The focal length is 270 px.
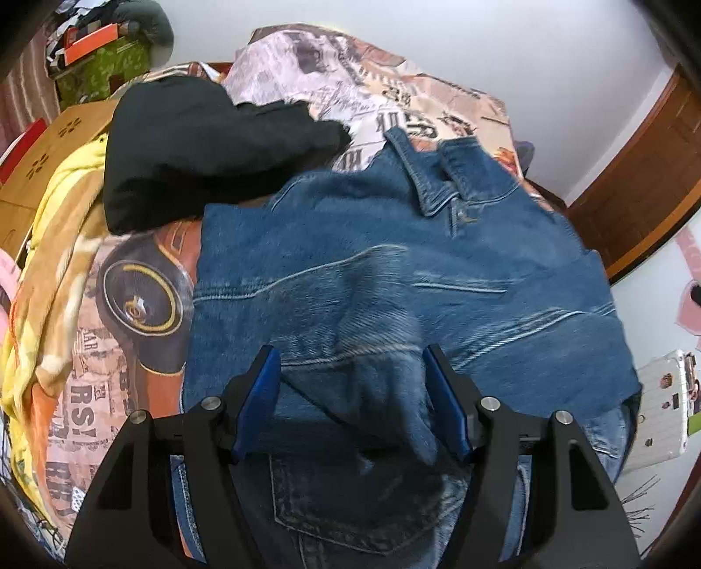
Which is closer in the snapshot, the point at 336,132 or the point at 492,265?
the point at 492,265

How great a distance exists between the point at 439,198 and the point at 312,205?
121mm

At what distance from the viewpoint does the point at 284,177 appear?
0.245m

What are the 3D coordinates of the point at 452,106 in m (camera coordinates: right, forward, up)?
(0.258, 0.541, 0.445)

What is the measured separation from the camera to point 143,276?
0.206 metres

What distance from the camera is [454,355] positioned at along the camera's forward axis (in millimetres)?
151

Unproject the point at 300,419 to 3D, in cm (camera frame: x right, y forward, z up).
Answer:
(-2.8, 13.3, -7.6)

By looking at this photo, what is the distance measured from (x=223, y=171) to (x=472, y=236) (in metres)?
0.248

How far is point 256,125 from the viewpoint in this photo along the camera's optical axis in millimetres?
231

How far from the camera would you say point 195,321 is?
172 millimetres

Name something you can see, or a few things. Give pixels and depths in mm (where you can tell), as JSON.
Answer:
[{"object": "blue denim jacket", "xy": [394, 245]}, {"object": "black garment", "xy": [197, 145], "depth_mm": 198}, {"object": "back pocket", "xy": [332, 503], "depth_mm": 106}, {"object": "yellow blanket", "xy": [52, 263]}]

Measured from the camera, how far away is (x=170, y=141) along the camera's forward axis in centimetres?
18.9

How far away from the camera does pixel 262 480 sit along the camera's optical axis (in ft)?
0.366

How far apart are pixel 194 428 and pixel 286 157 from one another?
235mm

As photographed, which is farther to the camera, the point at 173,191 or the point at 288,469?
the point at 173,191

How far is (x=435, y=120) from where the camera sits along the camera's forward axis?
1.172 ft

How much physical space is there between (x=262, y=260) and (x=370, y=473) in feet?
0.543
